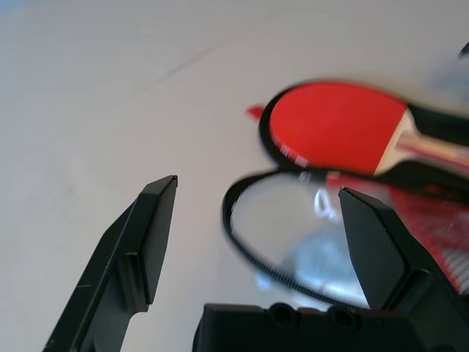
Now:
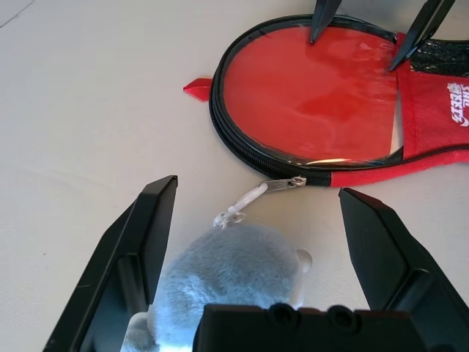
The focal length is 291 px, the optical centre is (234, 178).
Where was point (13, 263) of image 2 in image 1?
[130, 171]
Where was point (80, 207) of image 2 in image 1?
[174, 148]
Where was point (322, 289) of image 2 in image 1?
[312, 227]
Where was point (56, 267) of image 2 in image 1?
[153, 178]
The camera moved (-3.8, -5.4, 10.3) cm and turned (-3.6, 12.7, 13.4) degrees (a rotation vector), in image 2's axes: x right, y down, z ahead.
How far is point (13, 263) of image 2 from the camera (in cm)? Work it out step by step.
Same point in image 1: (130, 171)
Lens distortion: small
Corrected for the turn = (130, 171) rotated by (3.6, -12.7, -13.4) degrees = (49, 186)
Parallax in y = 186 - 263 = -77 px
Pixels from centre = 186 - 178 = 8 px
Depth = (focal length * move down - pixels from centre * move ahead) / parallax = (291 * (-5.4) - 8 * 10.3) / (-77) = (-1571.4 - 82.4) / (-77) = -1653.8 / (-77) = 21.5 cm
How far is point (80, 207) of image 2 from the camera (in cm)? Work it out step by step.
Same point in image 1: (174, 148)
Lens distortion: small
Corrected for the turn = (174, 148) rotated by (3.6, -12.7, -13.4) degrees = (94, 150)
Parallax in y = 150 - 207 = -57 px
Pixels from centre = 150 - 178 = -28 px
Depth = (focal length * move down - pixels from centre * move ahead) / parallax = (291 * (-5.4) - (-28) * 10.3) / (-57) = (-1571.4 - (-288.4)) / (-57) = -1283 / (-57) = 22.5 cm
